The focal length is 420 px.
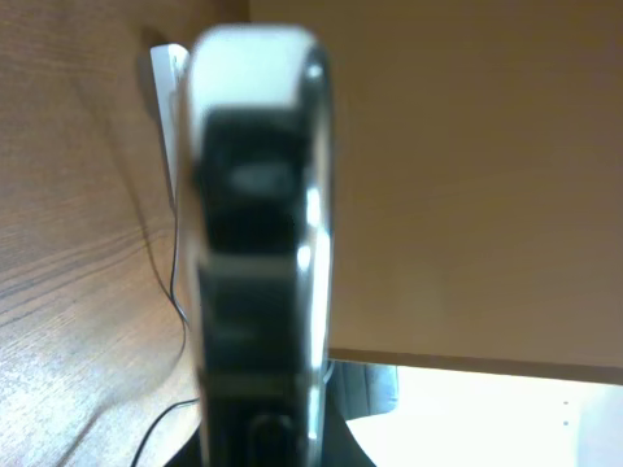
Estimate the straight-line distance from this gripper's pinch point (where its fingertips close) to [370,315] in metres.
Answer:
0.780

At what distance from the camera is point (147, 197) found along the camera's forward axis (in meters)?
0.446

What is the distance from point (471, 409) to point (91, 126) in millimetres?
2793

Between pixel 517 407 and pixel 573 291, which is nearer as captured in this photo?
pixel 573 291

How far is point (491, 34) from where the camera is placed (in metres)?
0.708

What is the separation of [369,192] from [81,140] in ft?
1.761

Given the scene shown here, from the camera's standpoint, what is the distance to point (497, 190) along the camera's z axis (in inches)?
29.67

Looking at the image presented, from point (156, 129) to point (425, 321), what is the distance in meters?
0.622

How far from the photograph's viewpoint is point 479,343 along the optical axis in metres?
0.842

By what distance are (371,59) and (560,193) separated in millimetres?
396

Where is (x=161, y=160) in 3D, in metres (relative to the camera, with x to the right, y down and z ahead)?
(-0.173, -0.085, 0.477)

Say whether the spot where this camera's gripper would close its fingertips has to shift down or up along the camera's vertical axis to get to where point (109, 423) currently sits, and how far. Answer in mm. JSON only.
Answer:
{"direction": "down", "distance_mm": 139}

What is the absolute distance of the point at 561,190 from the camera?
740mm

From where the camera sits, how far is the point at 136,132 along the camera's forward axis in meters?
0.431

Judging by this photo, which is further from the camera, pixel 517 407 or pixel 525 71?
pixel 517 407

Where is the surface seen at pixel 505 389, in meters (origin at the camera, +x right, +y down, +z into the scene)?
(1.148, 0.929, 2.563)

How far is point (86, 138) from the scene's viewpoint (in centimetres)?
35.6

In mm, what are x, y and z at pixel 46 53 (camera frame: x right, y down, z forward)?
(-210, -142, 317)

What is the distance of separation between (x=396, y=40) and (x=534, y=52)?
8.65 inches

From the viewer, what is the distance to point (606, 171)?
725 mm

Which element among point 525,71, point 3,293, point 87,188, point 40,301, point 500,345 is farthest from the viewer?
point 500,345

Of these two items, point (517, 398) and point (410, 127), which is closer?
point (410, 127)

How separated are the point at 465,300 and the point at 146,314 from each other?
607 millimetres

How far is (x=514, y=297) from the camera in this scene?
2.633 feet

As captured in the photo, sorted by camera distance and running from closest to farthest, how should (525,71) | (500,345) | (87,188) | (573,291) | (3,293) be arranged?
1. (3,293)
2. (87,188)
3. (525,71)
4. (573,291)
5. (500,345)

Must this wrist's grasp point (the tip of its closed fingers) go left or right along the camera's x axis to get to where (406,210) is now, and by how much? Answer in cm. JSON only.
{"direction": "right", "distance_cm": 18.1}

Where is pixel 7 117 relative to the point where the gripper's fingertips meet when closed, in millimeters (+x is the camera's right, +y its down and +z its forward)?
(-207, -116, 186)
